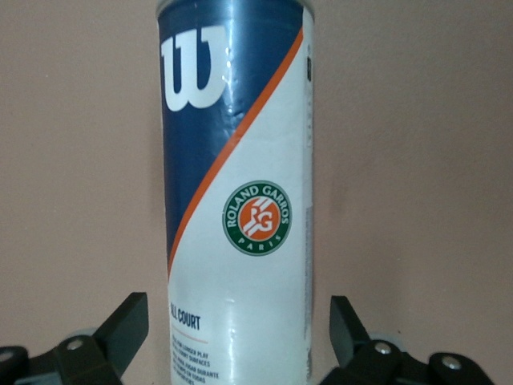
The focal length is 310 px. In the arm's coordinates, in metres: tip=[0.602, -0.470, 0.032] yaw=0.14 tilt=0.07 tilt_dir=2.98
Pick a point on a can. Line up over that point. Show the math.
Can: at (236, 58)
Spot straight below the gripper: (239, 313)
Offset right in the picture ≈ 0.006 m
Offset up in the picture ≈ 0.117 m
Picture right, in the arm's axes = (cos(yaw), sin(yaw)) = (cos(0.14), sin(0.14)) = (0.990, 0.140)
Picture up, in the arm's axes = (-sin(yaw), cos(yaw)) = (-0.140, 0.990)
Move = offset right · picture right + offset up · picture up = 0.006 · (0.990, 0.140) + 0.117 · (-0.140, 0.990) = (-0.010, 0.117) m
New position = tip + move = (0.602, -0.470) + (-0.010, 0.117) = (0.592, -0.353) m
Length of the move = √((-0.010)² + 0.117²) = 0.117 m
Already lined up (within 0.02 m)? 0.117 ≥ 0.02, so no
